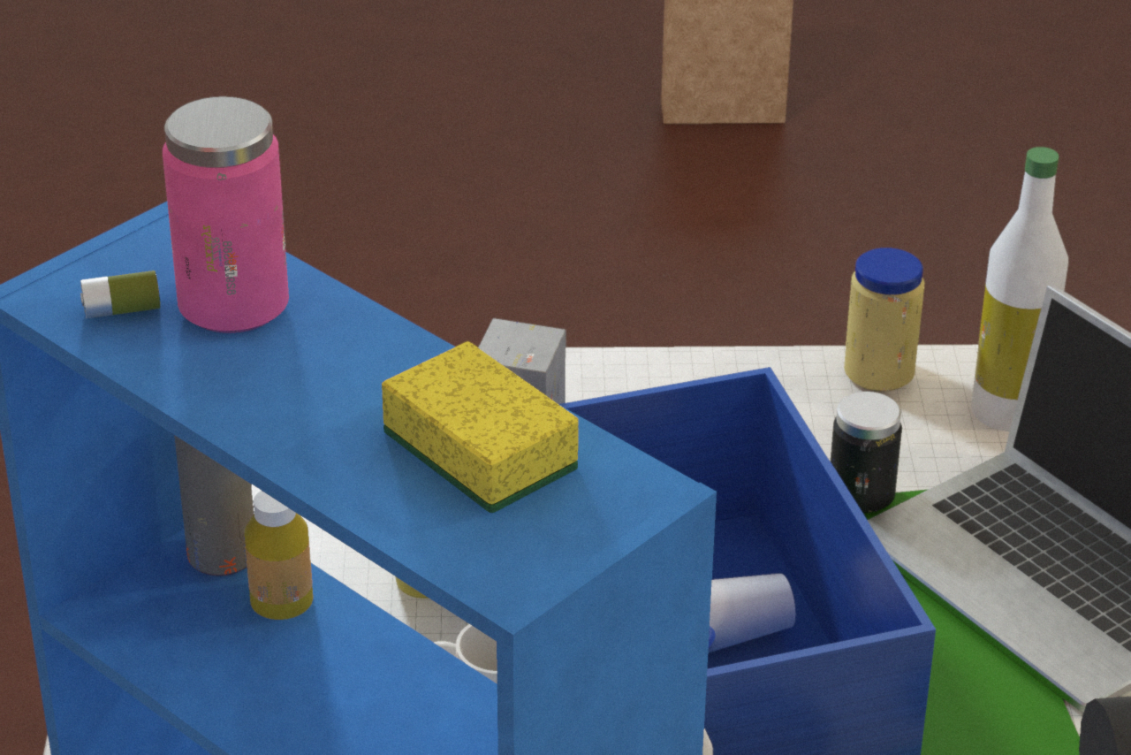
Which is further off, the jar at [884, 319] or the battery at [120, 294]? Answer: The jar.
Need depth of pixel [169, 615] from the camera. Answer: Roughly 1.89 metres.
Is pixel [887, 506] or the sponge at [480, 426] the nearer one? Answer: The sponge at [480, 426].
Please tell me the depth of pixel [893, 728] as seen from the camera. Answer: Roughly 2.12 metres.
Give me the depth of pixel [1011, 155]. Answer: Roughly 4.46 metres.
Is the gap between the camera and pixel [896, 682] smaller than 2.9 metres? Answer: Yes.
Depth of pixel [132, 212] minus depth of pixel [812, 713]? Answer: Roughly 2.21 metres.
